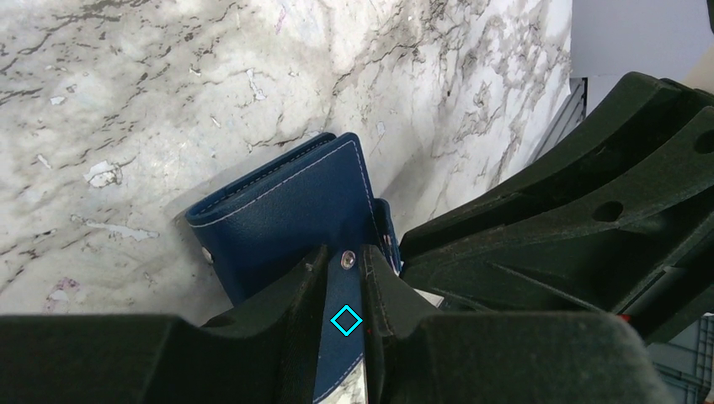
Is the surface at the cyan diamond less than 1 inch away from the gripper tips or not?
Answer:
no
